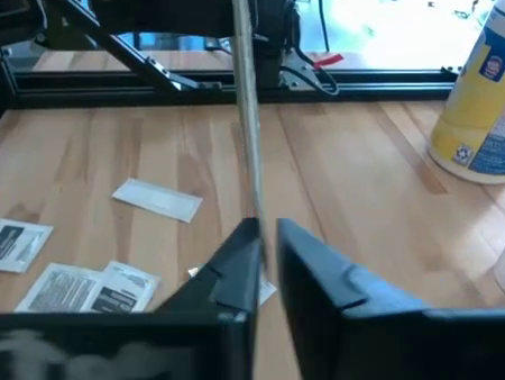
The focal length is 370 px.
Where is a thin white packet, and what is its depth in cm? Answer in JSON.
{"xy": [124, 290], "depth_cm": 30.0}
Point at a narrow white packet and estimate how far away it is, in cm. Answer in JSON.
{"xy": [7, 251], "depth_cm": 32.2}
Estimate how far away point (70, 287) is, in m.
0.299
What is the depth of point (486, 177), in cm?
41.6
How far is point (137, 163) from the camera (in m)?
0.424
